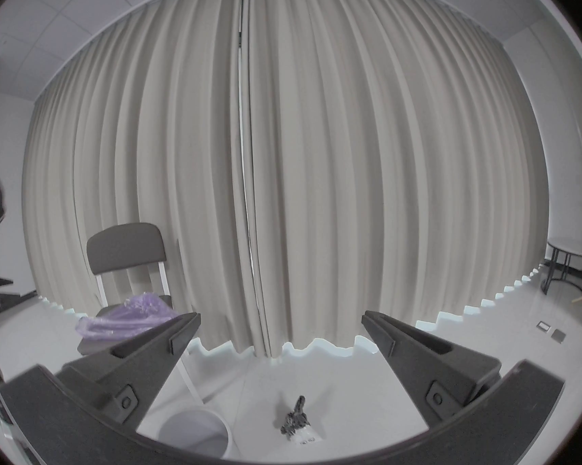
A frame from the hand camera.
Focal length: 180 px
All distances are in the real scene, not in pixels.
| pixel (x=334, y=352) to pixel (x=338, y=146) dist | 1061 millimetres. |
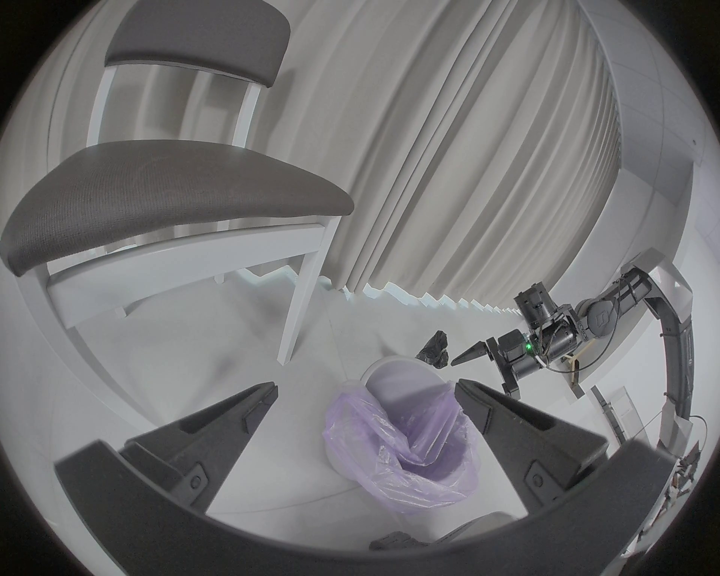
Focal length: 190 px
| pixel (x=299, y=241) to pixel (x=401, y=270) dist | 810 millimetres. |
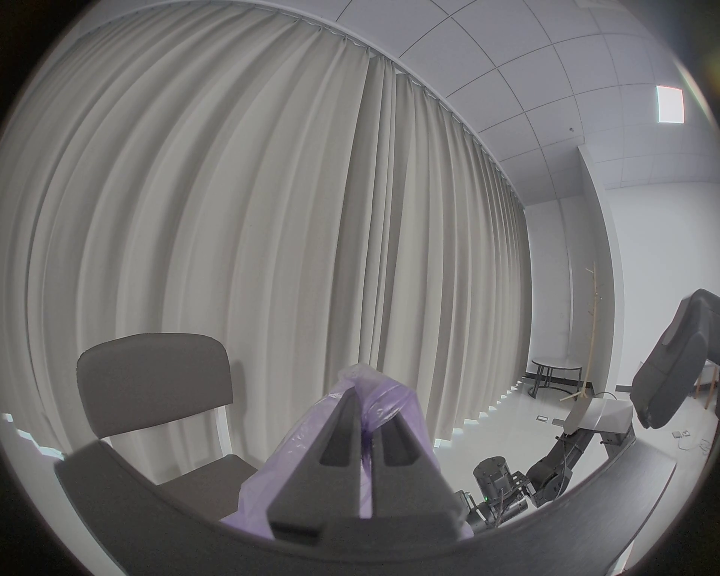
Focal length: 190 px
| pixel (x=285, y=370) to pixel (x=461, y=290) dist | 1111 millimetres. |
